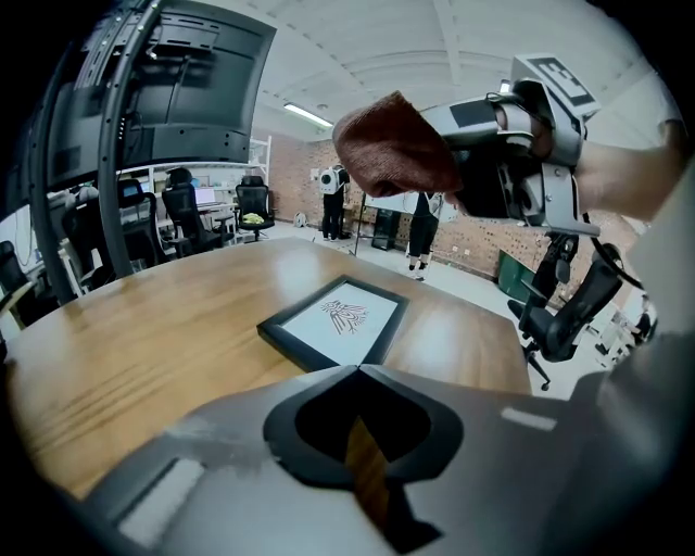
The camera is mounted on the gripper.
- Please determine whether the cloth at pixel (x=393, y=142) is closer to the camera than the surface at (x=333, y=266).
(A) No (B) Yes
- (B) Yes
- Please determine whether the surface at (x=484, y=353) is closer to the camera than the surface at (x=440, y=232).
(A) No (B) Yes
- (B) Yes
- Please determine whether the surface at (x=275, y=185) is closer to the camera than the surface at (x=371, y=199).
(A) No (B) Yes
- (A) No
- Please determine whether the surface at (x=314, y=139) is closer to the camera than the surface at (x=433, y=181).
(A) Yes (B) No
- (B) No
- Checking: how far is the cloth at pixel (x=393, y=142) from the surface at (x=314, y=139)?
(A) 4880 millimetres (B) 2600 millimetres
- (A) 4880 millimetres
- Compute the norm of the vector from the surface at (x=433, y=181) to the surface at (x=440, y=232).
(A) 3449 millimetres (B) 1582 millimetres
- (A) 3449 millimetres
